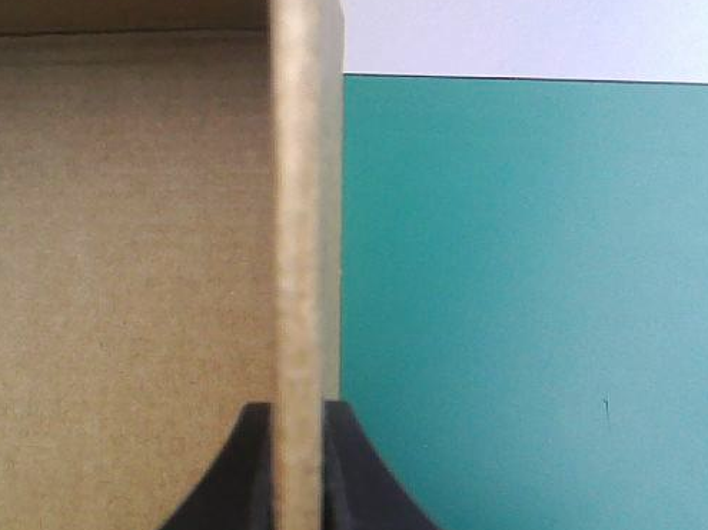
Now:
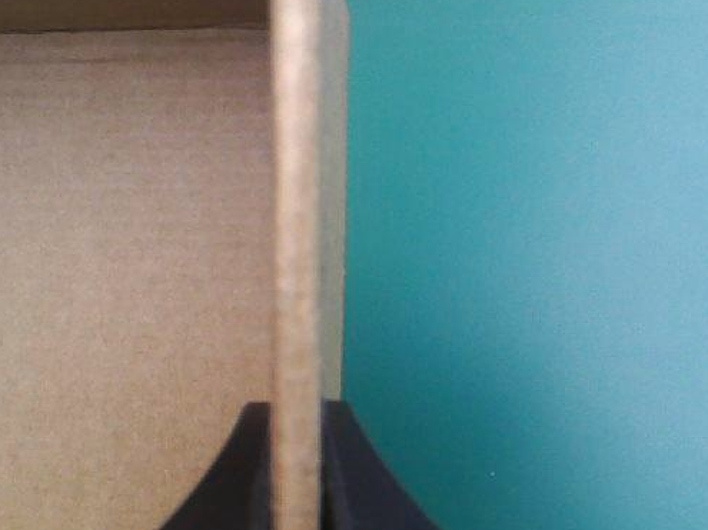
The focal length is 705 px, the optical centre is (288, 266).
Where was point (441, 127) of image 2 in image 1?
[404, 206]
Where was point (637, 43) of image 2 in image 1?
[539, 159]
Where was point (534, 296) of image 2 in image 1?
[459, 325]
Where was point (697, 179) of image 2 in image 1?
[570, 251]
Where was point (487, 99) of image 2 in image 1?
[437, 189]
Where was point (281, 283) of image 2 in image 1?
moved
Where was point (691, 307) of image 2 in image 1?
[560, 335]
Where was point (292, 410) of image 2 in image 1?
moved
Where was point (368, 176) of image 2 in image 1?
[351, 237]
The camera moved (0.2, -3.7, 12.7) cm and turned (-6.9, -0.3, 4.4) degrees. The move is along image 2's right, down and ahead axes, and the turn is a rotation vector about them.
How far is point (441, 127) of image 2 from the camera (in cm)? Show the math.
Same point in image 1: (404, 206)
Lens distortion: small
With the camera's turn undone = (404, 206) rotated by (6.9, 0.3, -4.4) degrees = (402, 110)
Parallax in x = 402 − 441 = -39 px
Pixels from centre = 402 − 288 = 114 px
Depth = (focal length × move right − pixels from centre × move ahead) ÷ parallax = (705 × 0.2 − 114 × 12.7) ÷ (-39) = (141 − 1447.8) ÷ (-39) = -1306.8 ÷ (-39) = 33.5 cm
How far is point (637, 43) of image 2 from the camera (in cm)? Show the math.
Same point in image 1: (539, 159)
Lens distortion: small
With the camera's turn undone = (539, 159) rotated by (6.9, 0.3, -4.4) degrees = (538, 50)
Parallax in x = 538 − 637 = -99 px
Pixels from centre = 538 − 288 = 250 px
Depth = (focal length × move right − pixels from centre × move ahead) ÷ parallax = (705 × 0.2 − 250 × 12.7) ÷ (-99) = (141 − 3175) ÷ (-99) = -3034 ÷ (-99) = 30.6 cm
